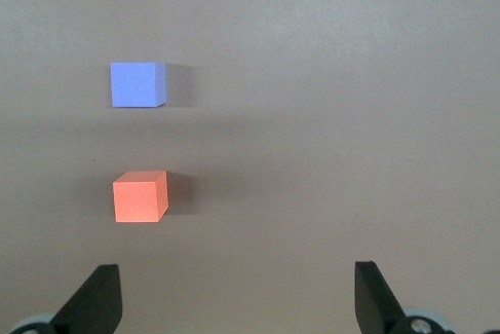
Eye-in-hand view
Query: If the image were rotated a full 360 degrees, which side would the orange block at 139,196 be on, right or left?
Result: Left
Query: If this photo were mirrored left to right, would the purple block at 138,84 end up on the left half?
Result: No
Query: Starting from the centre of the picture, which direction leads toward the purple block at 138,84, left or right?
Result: Left
